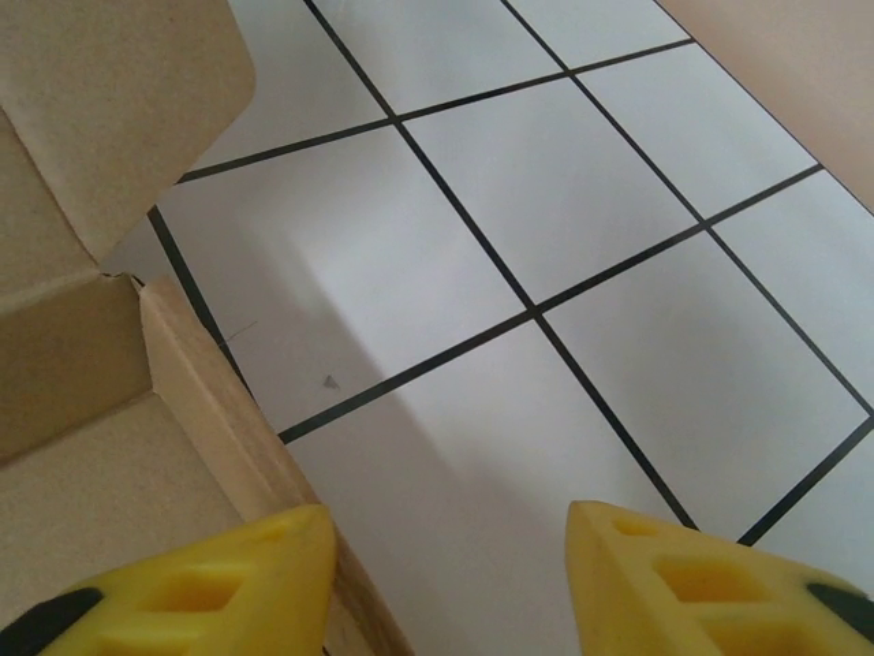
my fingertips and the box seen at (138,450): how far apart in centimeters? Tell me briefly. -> I estimate 9.1 centimetres.
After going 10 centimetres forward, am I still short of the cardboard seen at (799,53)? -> yes
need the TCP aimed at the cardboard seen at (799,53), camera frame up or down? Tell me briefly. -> Shift up, then it points at the cardboard seen at (799,53).
